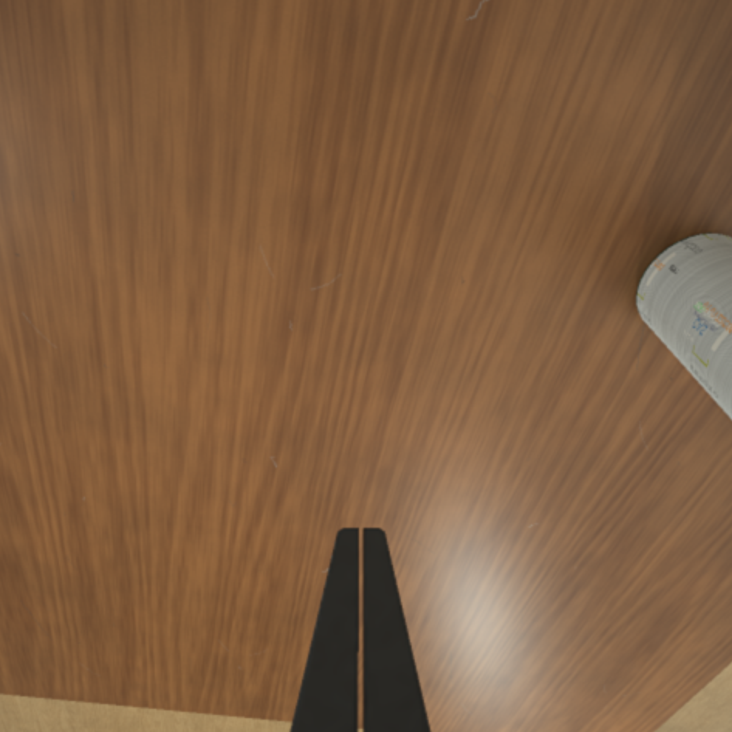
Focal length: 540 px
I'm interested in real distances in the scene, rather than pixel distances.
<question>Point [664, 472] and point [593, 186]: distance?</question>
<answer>approximately 19.7 cm</answer>
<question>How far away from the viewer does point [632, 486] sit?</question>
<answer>approximately 34.9 cm</answer>
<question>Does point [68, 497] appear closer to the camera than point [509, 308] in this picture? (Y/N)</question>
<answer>N</answer>
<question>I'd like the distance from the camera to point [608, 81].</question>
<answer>approximately 22.5 cm</answer>
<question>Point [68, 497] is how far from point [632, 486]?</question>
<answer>approximately 36.9 cm</answer>
